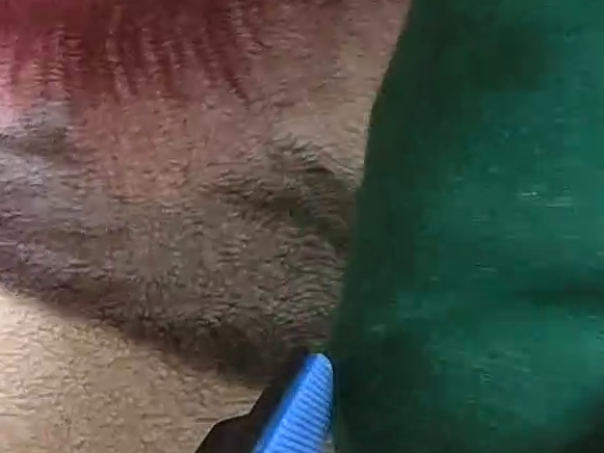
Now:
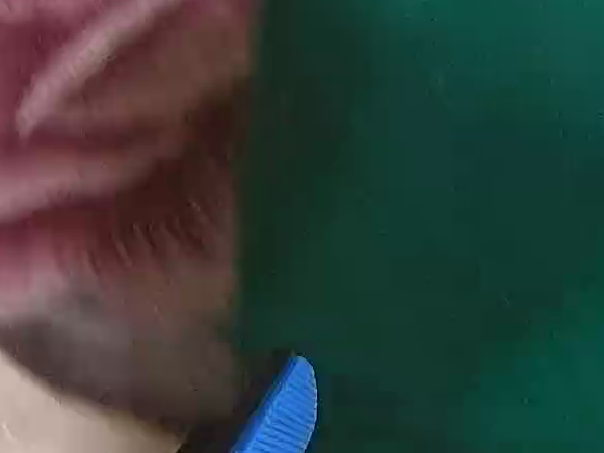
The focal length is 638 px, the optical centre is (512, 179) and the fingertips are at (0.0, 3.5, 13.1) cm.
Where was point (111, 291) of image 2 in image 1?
[86, 128]
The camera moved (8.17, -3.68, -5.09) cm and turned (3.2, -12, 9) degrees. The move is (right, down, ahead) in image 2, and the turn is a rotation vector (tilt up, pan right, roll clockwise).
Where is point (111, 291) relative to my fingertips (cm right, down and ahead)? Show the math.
In image 1: (86, 128)
Lens distortion: too large to triangulate
Depth: about 22.7 cm
Right of the camera: about -16.9 cm
Down from the camera: about 4.7 cm
Offset = (right, down, depth) - fingertips = (-16.9, 4.7, 22.7) - (0.0, 3.5, 13.1) = (-16.9, 1.2, 9.6) cm
Would the fingertips close on that exact spot? no
